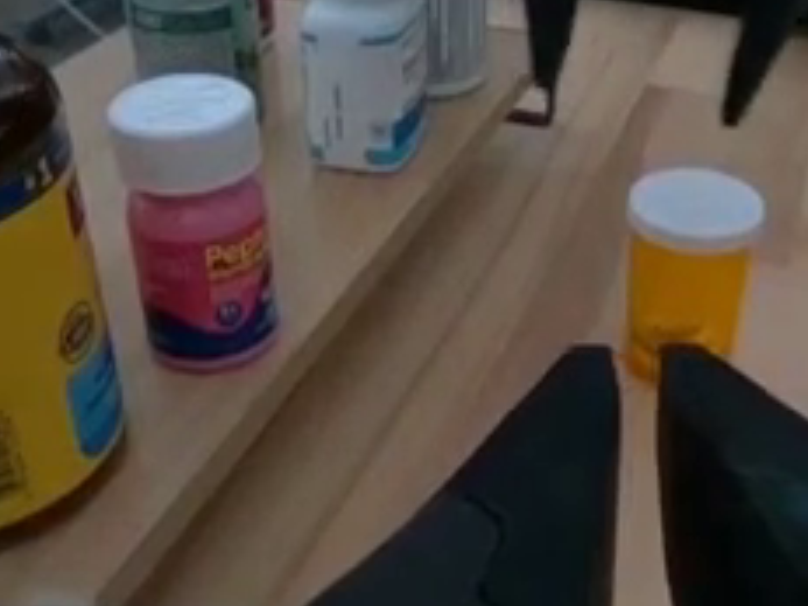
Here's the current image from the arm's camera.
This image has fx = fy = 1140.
Panning which way, right or left, would be sensible if you want the pink medicine bottle near (180, 117) centred in the shot?
1: left
2: right
=> 1
If the arm must grab whichever item is horizontally nearer the left edge of the image, which does it take, the small white bottle near (369, 5) or the pink medicine bottle near (180, 117)?
1: the small white bottle
2: the pink medicine bottle
=> 2
Pushing a blind up over this picture from the bottom, which disappears first: the pink medicine bottle near (180, 117) or the small white bottle near (369, 5)?
1: the pink medicine bottle
2: the small white bottle
=> 1
